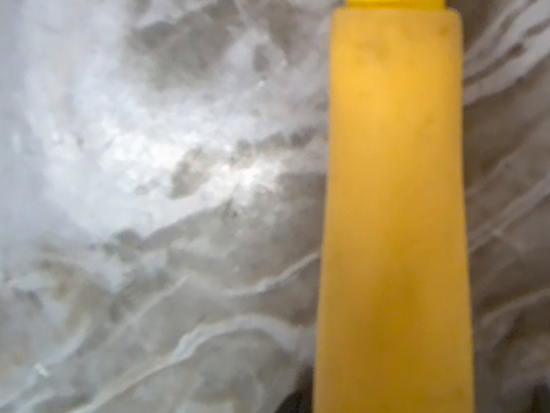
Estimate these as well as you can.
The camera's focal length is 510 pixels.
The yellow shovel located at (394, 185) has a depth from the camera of seven centimetres.
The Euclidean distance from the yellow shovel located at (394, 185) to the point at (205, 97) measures three centimetres.
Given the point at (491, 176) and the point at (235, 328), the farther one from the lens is the point at (235, 328).
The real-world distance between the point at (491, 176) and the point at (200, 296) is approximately five centimetres.
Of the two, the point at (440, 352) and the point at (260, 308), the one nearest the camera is the point at (440, 352).
